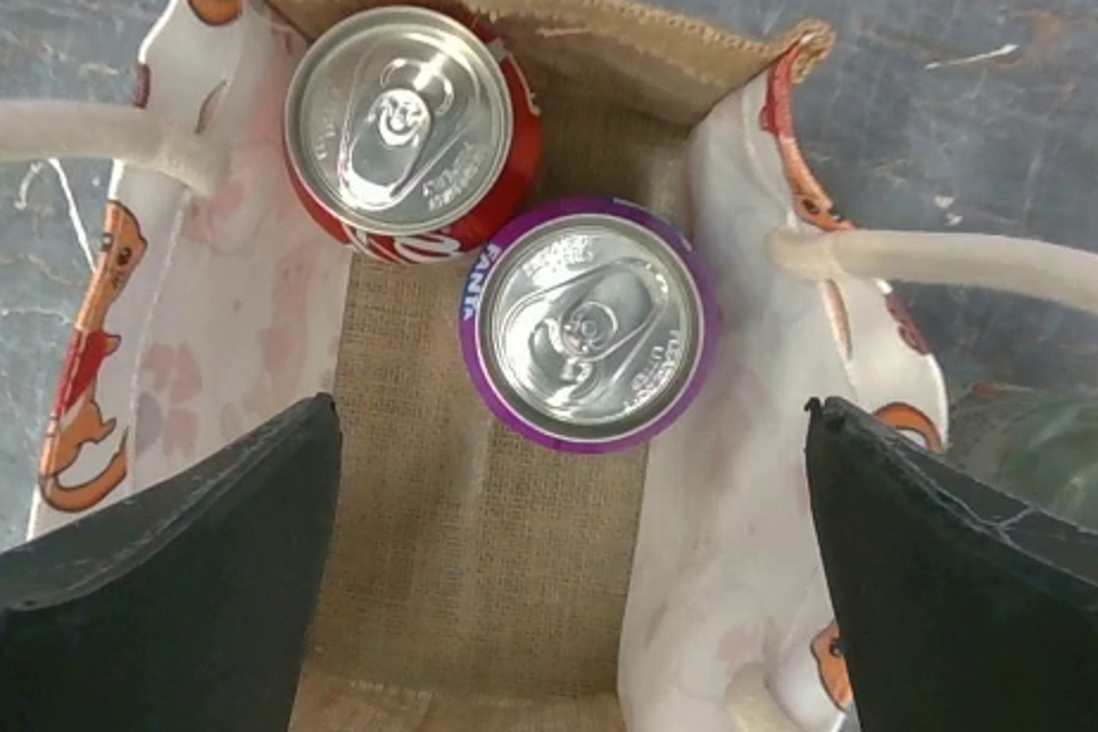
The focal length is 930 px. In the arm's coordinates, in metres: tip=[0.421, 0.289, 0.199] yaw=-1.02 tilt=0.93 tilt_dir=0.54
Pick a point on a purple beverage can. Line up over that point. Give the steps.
Purple beverage can: at (590, 319)
Where the gripper would land: (568, 405)
Gap right in the image ≈ 0.005 m
Gap up in the image ≈ 0.020 m
Image right, in the arm's axes = (cos(yaw), sin(yaw)) = (cos(-1.02), sin(-1.02)) = (0.523, -0.852)
Image up, in the arm's axes = (-sin(yaw), cos(yaw)) = (0.852, 0.523)
Move = gap right × image right + gap up × image up = 0.005 × (0.523, -0.852) + 0.020 × (0.852, 0.523) = (0.020, 0.006) m
Target = tip + move = (0.421, 0.289) + (0.020, 0.006) = (0.441, 0.295) m
Length of the move = √(0.020² + 0.006²) = 0.021 m
Lined up before the move (within 0.02 m)? 0.021 ≥ 0.02, so no
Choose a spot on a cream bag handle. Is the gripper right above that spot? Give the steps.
Cream bag handle: at (980, 260)
Where the gripper would land: (568, 405)
Gap right in the image ≈ 0.074 m
Gap up in the image ≈ 0.029 m
Image right, in the arm's axes = (cos(yaw), sin(yaw)) = (cos(-1.02), sin(-1.02)) = (0.523, -0.852)
Image up, in the arm's axes = (-sin(yaw), cos(yaw)) = (0.852, 0.523)
Move = gap right × image right + gap up × image up = 0.074 × (0.523, -0.852) + 0.029 × (0.852, 0.523) = (0.063, -0.048) m
Target = tip + move = (0.421, 0.289) + (0.063, -0.048) = (0.484, 0.241) m
Length of the move = √(0.063² + (-0.048)²) = 0.079 m
Lined up (within 0.02 m)? 0.079 ≥ 0.02, so no
